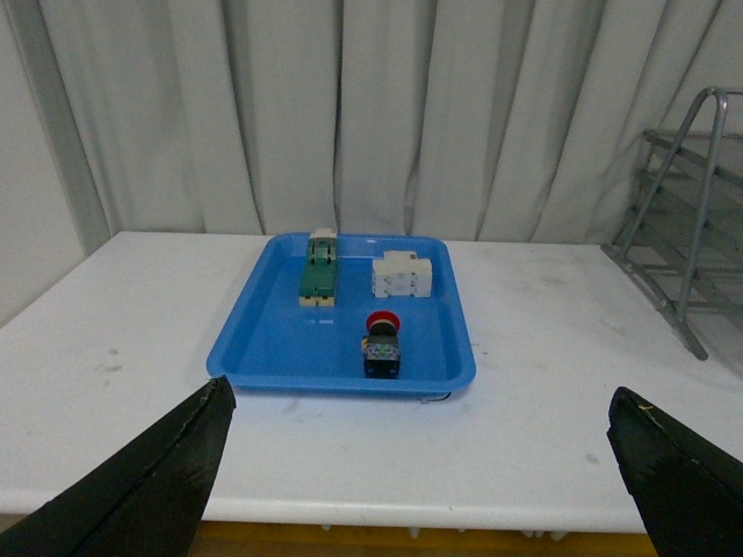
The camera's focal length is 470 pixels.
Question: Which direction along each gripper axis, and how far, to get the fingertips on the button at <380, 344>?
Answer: Shift 0.1 cm right, 21.8 cm down and 30.1 cm forward.

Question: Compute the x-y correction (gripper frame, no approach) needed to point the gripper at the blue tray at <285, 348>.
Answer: You'd move 10.4 cm left and 24.9 cm down.

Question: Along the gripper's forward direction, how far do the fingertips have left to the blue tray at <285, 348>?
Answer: 33.3 cm more.

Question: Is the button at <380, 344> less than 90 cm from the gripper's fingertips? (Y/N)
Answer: Y

